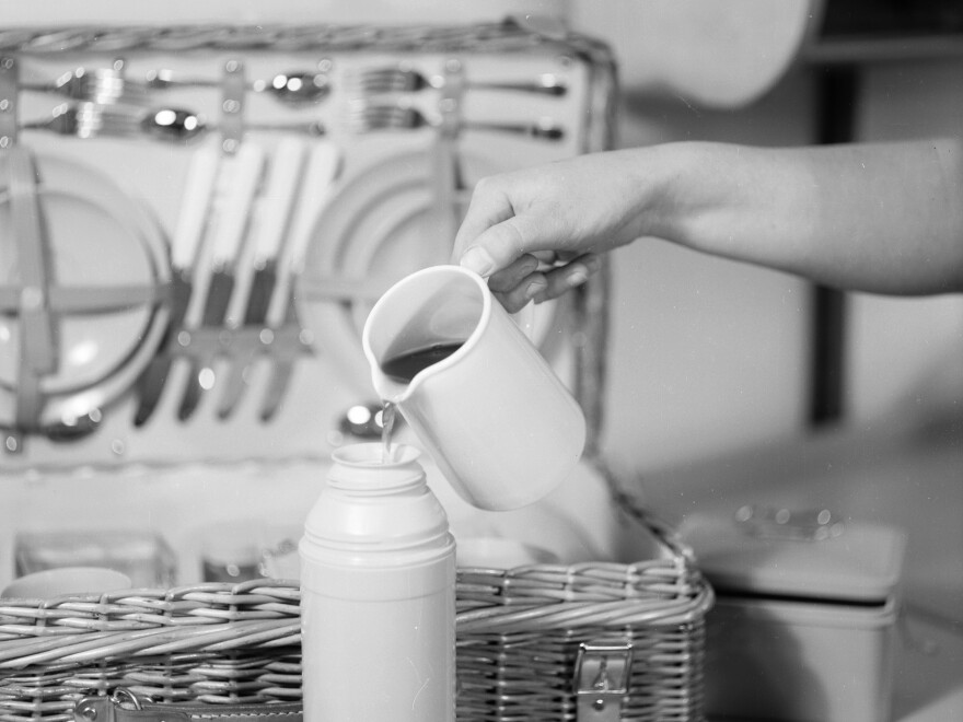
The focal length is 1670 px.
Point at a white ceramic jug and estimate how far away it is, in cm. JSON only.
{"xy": [474, 388], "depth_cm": 78.1}
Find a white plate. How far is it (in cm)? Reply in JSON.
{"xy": [378, 254], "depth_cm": 117.0}
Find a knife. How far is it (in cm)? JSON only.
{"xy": [291, 265], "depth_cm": 116.3}
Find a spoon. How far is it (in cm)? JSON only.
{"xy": [276, 85], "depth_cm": 114.8}
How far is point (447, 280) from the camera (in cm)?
80.7
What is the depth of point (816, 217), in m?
0.965
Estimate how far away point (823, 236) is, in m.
0.970
